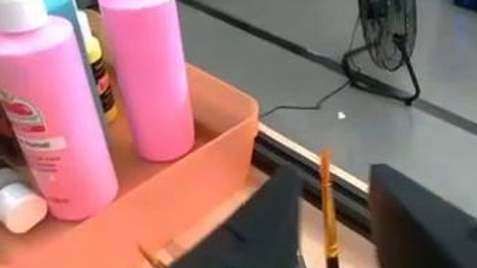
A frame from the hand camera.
- Need depth of the thin brush at (328, 230) from the camera. (in centimeters)
- 16cm
- In the wrist-mounted camera's picture, how far above or below the tool's aim does the thin brush at (328, 230) appear, in centimeters?
- 4cm down
